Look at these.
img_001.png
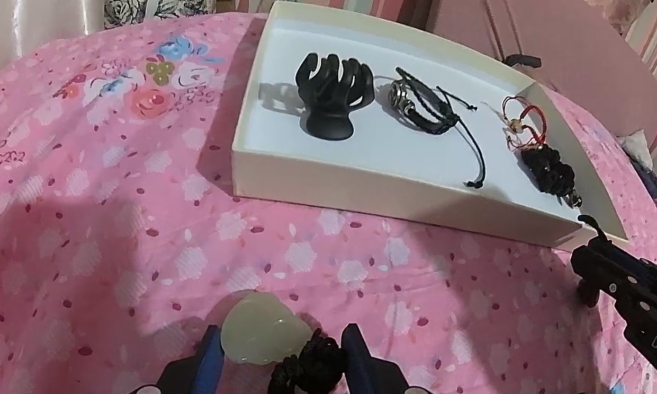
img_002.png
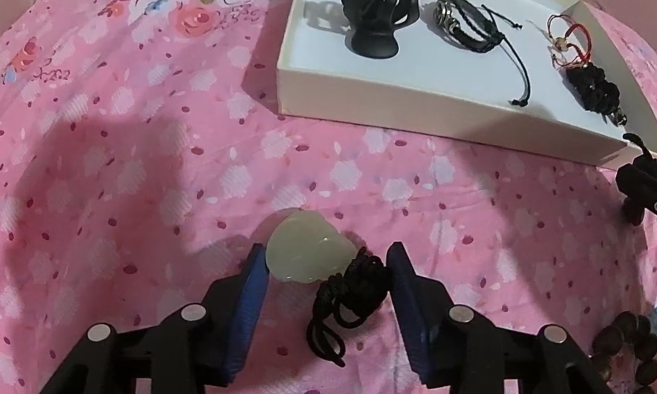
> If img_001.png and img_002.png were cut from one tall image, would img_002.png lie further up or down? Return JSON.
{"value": "down"}
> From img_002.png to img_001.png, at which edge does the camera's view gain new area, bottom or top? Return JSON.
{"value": "top"}
